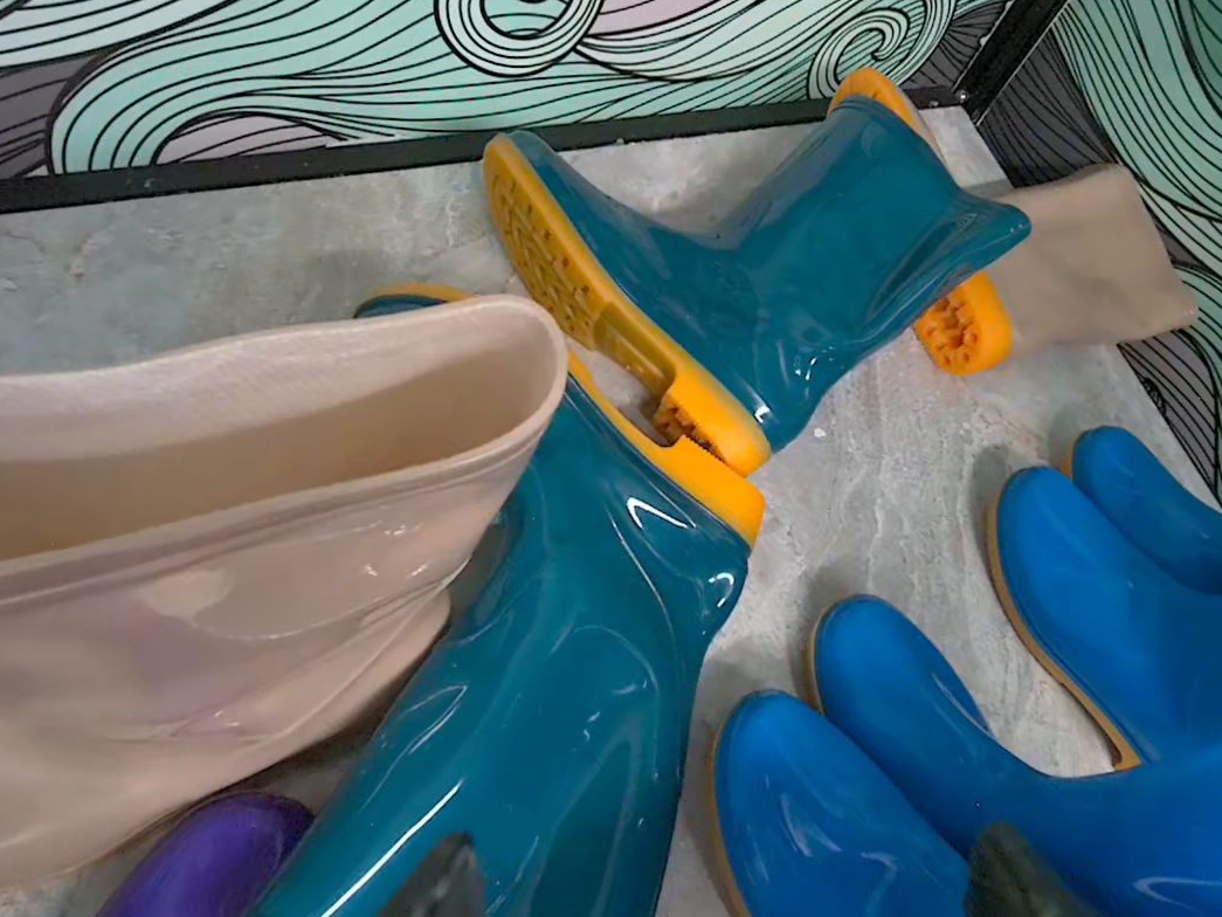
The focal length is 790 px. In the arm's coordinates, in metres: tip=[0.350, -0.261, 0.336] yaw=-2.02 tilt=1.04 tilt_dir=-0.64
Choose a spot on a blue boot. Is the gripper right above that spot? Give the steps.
Blue boot: at (527, 747)
Going straight down, the gripper lands at: (511, 896)
Gap right in the picture ≈ -0.006 m (measured in the arm's xy plane; from this camera angle, the point appears right of the landing spot)
Gap up in the picture ≈ 0.051 m
Picture right, in the arm's axes = (cos(yaw), sin(yaw)) = (cos(-2.02), sin(-2.02)) = (-0.434, -0.901)
Picture up, in the arm's axes = (-sin(yaw), cos(yaw)) = (0.901, -0.434)
Move = gap right × picture right + gap up × picture up = -0.006 × (-0.434, -0.901) + 0.051 × (0.901, -0.434) = (0.049, -0.017) m
New position = tip + move = (0.350, -0.261) + (0.049, -0.017) = (0.399, -0.278) m
Distance to move = √(0.049² + (-0.017)²) = 0.052 m
Lined up (within 0.02 m)? 0.052 ≥ 0.02, so no
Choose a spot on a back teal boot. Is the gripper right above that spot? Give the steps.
Back teal boot: at (738, 314)
Going straight down, the gripper lands at: (511, 896)
Gap right in the picture ≈ 0.088 m
Gap up in the picture ≈ 0.281 m
Picture right, in the arm's axes = (cos(yaw), sin(yaw)) = (cos(-2.02), sin(-2.02)) = (-0.434, -0.901)
Picture up, in the arm's axes = (-sin(yaw), cos(yaw)) = (0.901, -0.434)
Move = gap right × picture right + gap up × picture up = 0.088 × (-0.434, -0.901) + 0.281 × (0.901, -0.434) = (0.215, -0.201) m
New position = tip + move = (0.350, -0.261) + (0.215, -0.201) = (0.565, -0.462) m
Distance to move = √(0.215² + (-0.201)²) = 0.294 m
Lined up (within 0.02 m)? 0.294 ≥ 0.02, so no
